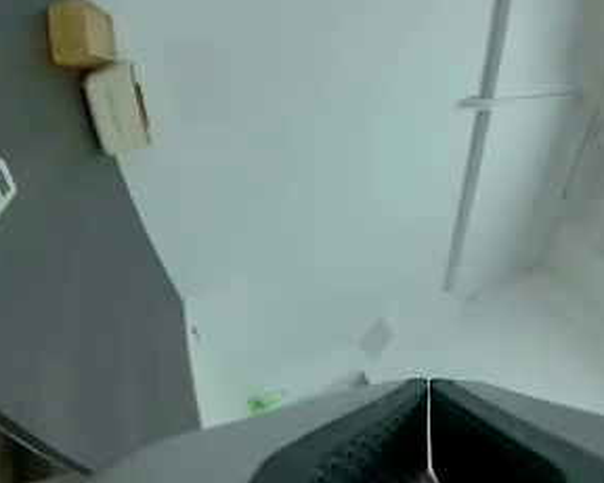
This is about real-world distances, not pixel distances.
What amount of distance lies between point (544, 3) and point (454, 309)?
6.131ft

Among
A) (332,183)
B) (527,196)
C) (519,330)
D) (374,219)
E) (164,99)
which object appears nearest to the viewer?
(164,99)

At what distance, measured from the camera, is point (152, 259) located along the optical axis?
40.76 inches

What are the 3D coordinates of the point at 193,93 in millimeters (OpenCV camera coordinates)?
(-316, -397, 865)

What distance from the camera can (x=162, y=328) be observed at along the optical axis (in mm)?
921

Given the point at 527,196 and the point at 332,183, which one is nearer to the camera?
the point at 332,183

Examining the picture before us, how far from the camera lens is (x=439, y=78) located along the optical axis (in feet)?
3.325

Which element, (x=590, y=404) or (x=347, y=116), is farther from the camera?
(x=590, y=404)

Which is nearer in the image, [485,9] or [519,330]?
[485,9]

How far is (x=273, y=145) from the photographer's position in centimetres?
102.2

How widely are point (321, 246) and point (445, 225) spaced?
2.240 ft

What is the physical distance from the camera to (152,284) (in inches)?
38.11

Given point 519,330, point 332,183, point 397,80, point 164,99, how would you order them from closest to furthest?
1. point 164,99
2. point 397,80
3. point 332,183
4. point 519,330

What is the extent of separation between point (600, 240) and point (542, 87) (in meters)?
1.348

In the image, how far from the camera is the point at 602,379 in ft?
4.436

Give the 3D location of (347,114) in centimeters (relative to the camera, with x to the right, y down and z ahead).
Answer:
(13.4, -42.7, 102.0)

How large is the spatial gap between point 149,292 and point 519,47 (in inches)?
62.02

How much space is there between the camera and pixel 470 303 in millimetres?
1968

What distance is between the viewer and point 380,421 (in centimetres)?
8.3

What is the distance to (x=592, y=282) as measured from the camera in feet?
5.456

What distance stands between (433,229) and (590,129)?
1296 mm

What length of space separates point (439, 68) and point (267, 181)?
2.444ft

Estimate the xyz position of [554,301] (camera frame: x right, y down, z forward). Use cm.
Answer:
(185.7, 49.4, 184.2)
